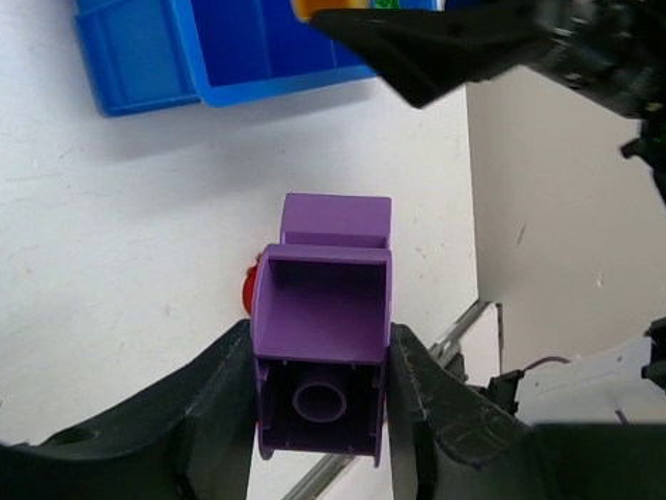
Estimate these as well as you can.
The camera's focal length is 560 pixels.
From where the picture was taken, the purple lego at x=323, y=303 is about 140 mm away.
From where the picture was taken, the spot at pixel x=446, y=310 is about 816 mm away.
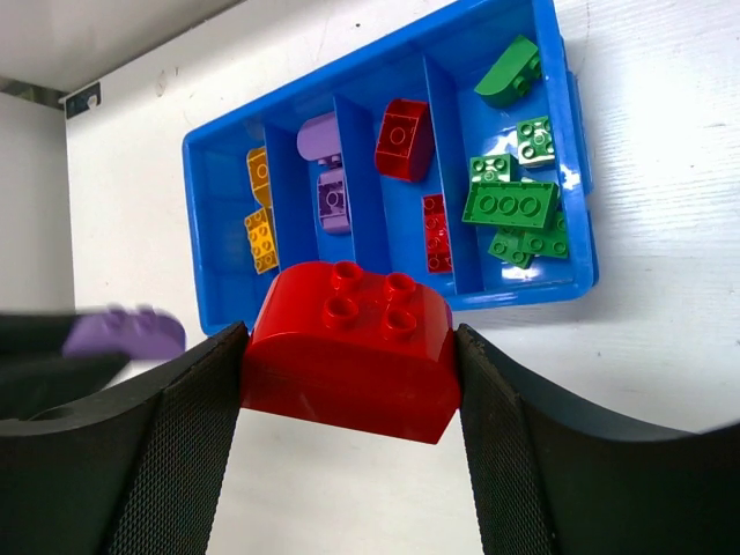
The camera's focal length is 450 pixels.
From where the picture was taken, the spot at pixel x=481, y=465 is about 115 mm away.
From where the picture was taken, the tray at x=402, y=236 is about 404 mm away.
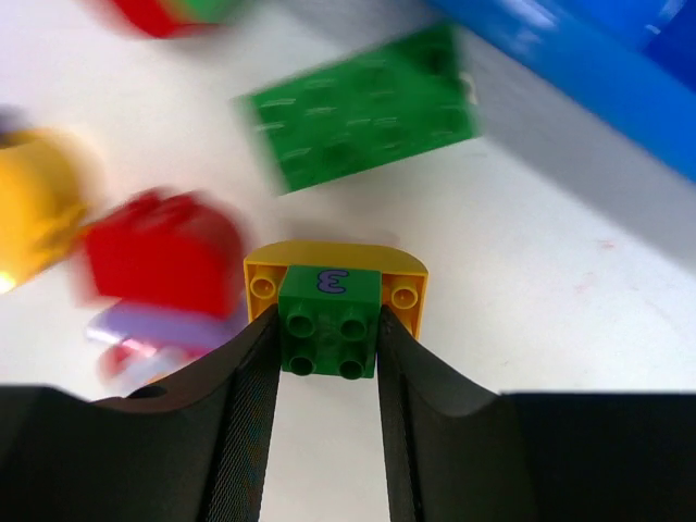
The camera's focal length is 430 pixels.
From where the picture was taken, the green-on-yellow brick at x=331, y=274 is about 139 mm away.
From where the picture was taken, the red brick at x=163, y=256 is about 159 mm away.
